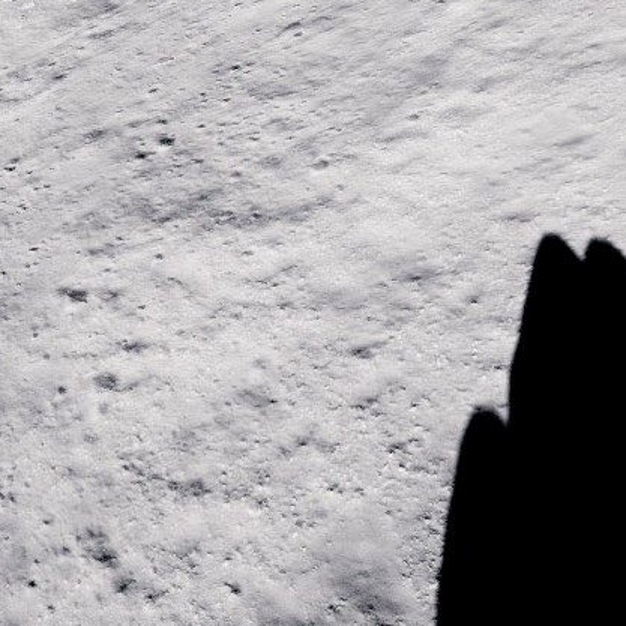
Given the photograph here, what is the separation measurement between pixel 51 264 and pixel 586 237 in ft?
47.5

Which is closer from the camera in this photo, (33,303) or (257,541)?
(257,541)

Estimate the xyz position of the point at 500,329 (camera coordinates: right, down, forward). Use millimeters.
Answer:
(3369, 284, 8534)

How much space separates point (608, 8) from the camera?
10920 mm

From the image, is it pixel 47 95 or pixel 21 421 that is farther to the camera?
pixel 47 95

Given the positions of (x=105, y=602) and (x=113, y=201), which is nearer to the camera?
(x=105, y=602)

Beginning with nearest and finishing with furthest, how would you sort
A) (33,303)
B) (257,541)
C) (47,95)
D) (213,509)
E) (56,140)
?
1. (257,541)
2. (213,509)
3. (33,303)
4. (56,140)
5. (47,95)

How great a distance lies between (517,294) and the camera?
870 cm

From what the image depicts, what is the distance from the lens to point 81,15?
89.3 ft

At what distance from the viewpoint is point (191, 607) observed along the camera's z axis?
816cm

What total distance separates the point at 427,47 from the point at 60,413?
44.5 feet

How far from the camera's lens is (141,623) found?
327 inches

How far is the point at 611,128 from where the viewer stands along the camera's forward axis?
9.44 metres

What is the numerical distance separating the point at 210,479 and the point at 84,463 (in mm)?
3296

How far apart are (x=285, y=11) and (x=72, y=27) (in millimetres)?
16322

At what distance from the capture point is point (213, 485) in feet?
30.2

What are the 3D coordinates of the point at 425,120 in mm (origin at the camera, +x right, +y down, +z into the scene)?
(2865, -4878, 11965)

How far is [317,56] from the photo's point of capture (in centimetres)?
1530

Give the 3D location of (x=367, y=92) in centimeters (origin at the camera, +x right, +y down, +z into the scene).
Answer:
(155, -629, 1345)

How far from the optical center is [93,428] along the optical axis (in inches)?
436

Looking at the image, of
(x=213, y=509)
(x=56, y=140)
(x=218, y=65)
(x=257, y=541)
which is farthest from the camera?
(x=56, y=140)

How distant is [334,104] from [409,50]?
2.60 m

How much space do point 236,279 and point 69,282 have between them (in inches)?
226
